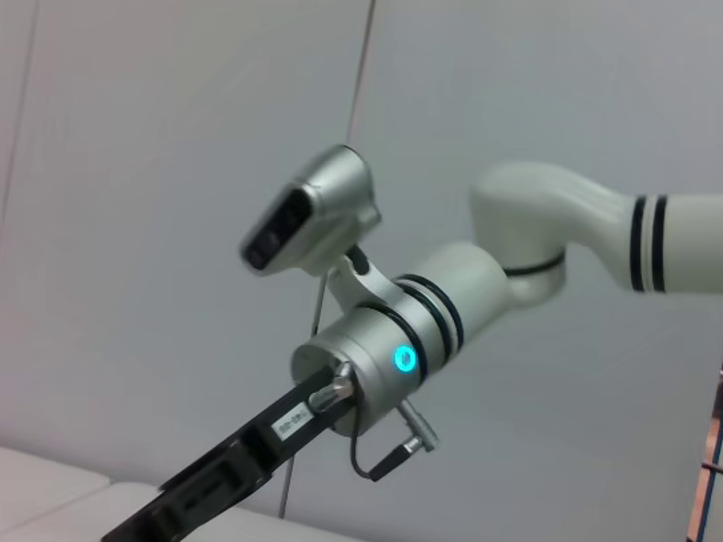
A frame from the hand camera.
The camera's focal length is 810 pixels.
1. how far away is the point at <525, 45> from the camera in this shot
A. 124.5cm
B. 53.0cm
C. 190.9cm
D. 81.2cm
D. 81.2cm
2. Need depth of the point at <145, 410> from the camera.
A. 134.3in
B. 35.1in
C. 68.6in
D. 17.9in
B. 35.1in
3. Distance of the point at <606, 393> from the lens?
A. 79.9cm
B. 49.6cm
A. 79.9cm
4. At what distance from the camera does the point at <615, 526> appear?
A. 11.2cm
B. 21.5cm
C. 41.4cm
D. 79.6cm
D. 79.6cm
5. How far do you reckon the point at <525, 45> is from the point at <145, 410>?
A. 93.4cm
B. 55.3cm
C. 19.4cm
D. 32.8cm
B. 55.3cm
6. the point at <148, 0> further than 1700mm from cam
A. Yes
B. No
B. No
